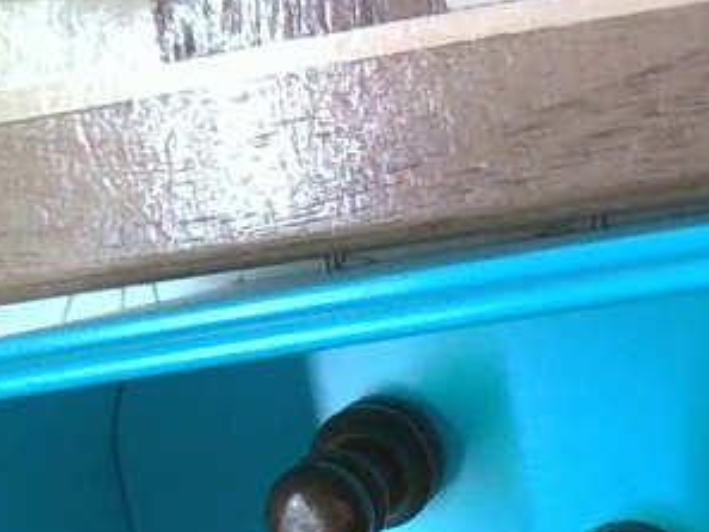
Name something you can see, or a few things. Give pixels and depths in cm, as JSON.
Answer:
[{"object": "teal tray wall", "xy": [323, 328], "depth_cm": 7.6}]

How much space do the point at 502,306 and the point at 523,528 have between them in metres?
0.07

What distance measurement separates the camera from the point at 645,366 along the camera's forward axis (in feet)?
0.40

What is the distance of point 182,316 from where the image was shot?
0.08 metres

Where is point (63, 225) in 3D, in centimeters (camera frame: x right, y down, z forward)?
(-2.9, -0.4, 12.0)

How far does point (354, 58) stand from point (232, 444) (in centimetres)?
5.8

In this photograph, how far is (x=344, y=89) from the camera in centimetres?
10.8

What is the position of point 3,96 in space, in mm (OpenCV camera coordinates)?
(-35, -17, 121)

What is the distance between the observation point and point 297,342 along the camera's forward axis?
76mm

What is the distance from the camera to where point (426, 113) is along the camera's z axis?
0.345 ft

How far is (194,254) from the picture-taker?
0.380 feet

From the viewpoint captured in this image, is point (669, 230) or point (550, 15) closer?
point (669, 230)

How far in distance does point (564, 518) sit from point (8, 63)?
0.265 feet

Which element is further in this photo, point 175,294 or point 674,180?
point 175,294

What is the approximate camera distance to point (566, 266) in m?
0.07

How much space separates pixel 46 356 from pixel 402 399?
0.184ft

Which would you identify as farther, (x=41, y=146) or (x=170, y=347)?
(x=41, y=146)

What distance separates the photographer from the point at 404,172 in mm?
107
